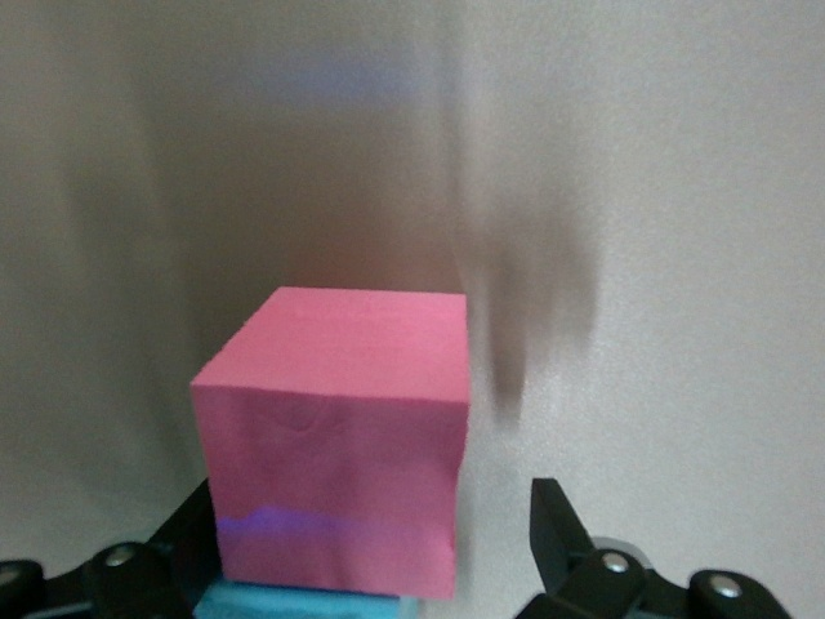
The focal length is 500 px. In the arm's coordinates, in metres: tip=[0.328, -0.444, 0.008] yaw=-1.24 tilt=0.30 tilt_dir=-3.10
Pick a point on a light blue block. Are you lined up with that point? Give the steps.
Light blue block: pixel (227, 600)
Going straight down, the gripper lands at: (392, 468)
Error right in the picture ≈ -0.034 m
Error up in the picture ≈ 0.006 m (as if seen from straight overhead; perspective puts the point's pixel below the landing spot)
Picture right, in the arm's axes = (cos(yaw), sin(yaw)) = (cos(-1.24), sin(-1.24)) = (0.325, -0.946)
Picture up, in the arm's axes = (-sin(yaw), cos(yaw)) = (0.946, 0.325)
Move = error right * picture right + error up * picture up = -0.034 * (0.325, -0.946) + 0.006 * (0.946, 0.325) = (-0.005, 0.034) m
Target = tip + move = (0.328, -0.444) + (-0.005, 0.034) = (0.323, -0.410) m
Length of the move = sqrt((-0.005)^2 + 0.034^2) = 0.034 m
Lined up (within 0.02 m)? 0.034 >= 0.02, so no
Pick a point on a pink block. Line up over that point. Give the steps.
Pink block: pixel (333, 402)
Going straight down, the gripper lands at: (392, 468)
Error right in the picture ≈ -0.003 m
Error up in the picture ≈ 0.063 m
Picture right, in the arm's axes = (cos(yaw), sin(yaw)) = (cos(-1.24), sin(-1.24)) = (0.325, -0.946)
Picture up, in the arm's axes = (-sin(yaw), cos(yaw)) = (0.946, 0.325)
Move = error right * picture right + error up * picture up = -0.003 * (0.325, -0.946) + 0.063 * (0.946, 0.325) = (0.059, 0.023) m
Target = tip + move = (0.328, -0.444) + (0.059, 0.023) = (0.387, -0.421) m
Length of the move = sqrt(0.059^2 + 0.023^2) = 0.063 m
Lined up before moving (within 0.02 m)? 0.063 >= 0.02, so no
